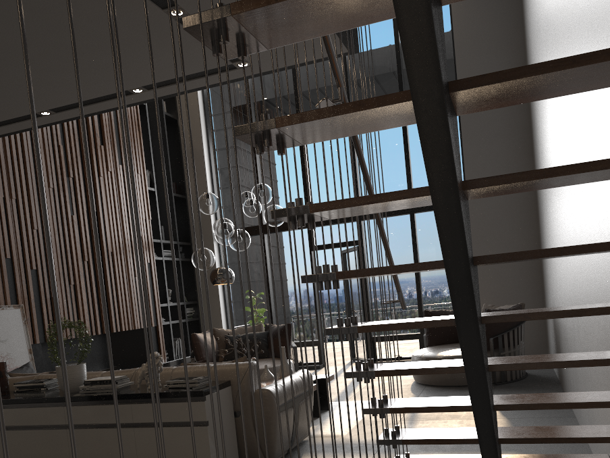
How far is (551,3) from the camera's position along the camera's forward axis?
4715 mm

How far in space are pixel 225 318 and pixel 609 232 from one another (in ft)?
27.2

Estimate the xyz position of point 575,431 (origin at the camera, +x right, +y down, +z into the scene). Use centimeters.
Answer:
(135, 100, 282)

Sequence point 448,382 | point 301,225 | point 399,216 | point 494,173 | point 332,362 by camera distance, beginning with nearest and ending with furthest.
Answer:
point 301,225 → point 448,382 → point 494,173 → point 399,216 → point 332,362

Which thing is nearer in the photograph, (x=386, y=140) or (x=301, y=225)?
(x=301, y=225)

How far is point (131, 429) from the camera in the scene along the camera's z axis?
3.90m

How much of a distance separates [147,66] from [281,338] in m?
5.12

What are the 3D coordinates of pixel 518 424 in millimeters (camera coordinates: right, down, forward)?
(1790, 1620, 4749)

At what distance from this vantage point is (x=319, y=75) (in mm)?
10229

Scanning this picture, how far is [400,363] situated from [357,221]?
0.71m

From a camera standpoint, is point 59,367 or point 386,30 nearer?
point 59,367

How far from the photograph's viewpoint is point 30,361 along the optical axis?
602cm

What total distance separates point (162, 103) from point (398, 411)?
28.1ft

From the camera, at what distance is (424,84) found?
1458mm

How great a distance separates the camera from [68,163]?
7.58m

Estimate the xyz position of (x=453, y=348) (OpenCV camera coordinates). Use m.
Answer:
(1.85, 1.47, 7.23)

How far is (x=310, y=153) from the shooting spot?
33.4 ft

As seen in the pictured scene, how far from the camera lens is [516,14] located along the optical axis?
9.03 meters

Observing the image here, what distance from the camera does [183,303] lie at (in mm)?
9932

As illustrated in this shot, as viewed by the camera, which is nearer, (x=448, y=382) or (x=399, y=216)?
(x=448, y=382)

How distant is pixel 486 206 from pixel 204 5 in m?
6.78

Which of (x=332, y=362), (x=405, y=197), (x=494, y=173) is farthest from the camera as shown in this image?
(x=332, y=362)

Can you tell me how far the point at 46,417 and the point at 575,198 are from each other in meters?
3.98
